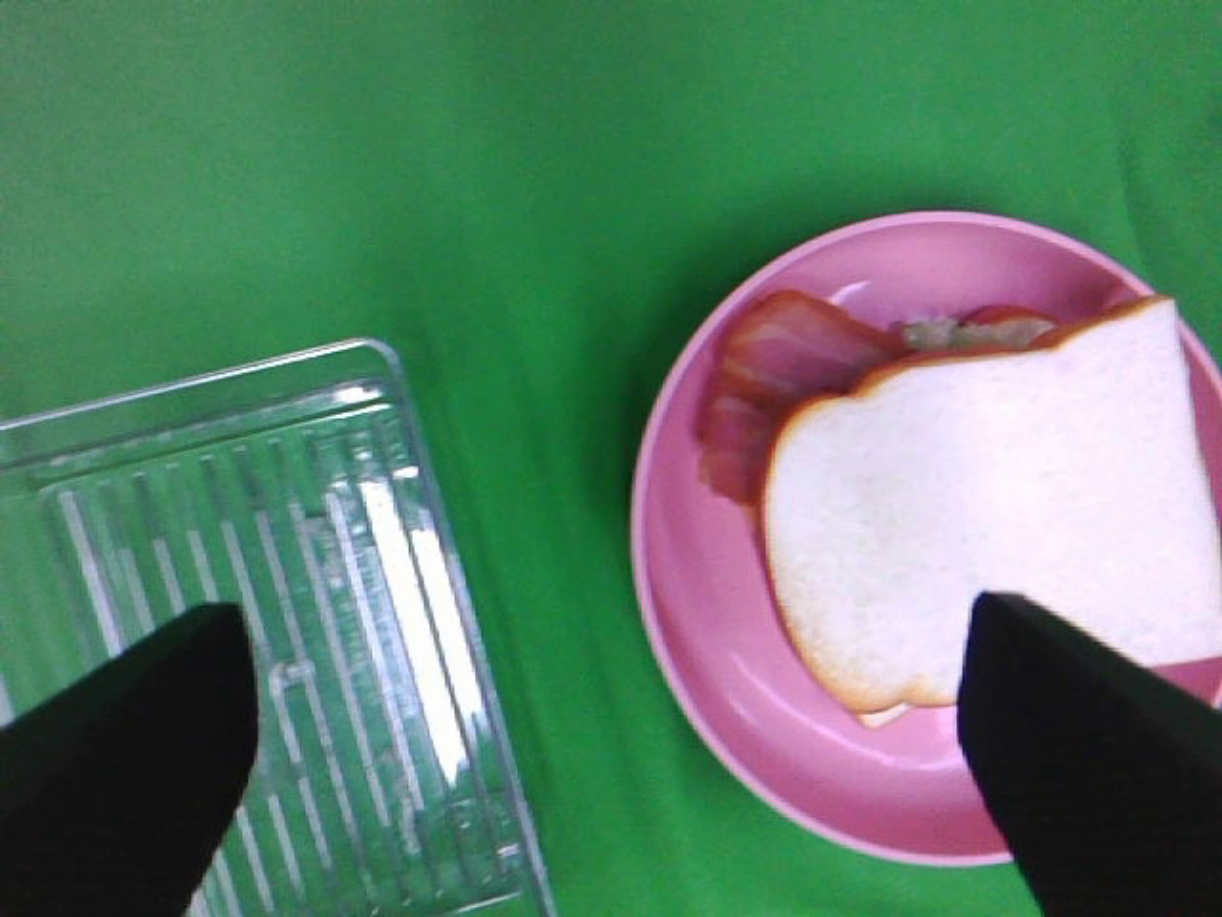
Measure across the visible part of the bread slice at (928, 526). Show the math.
True size ≈ 13.0 cm
Edge pixels: (765, 559), (1204, 472)
Size in the image = √((1204 − 765)² + (559 − 472)²) = 448 px
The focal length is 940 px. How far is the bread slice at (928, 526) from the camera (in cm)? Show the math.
Distance = focal length × true size / size in the image = 940 × 13.0 / 448 = 27.3 cm
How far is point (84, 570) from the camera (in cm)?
30.3
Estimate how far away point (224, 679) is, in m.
0.110
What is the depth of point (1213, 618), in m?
0.280
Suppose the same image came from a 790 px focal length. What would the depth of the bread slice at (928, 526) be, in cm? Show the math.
Distance = focal length × true size / size in the image = 790 × 13.0 / 448 = 22.9 cm
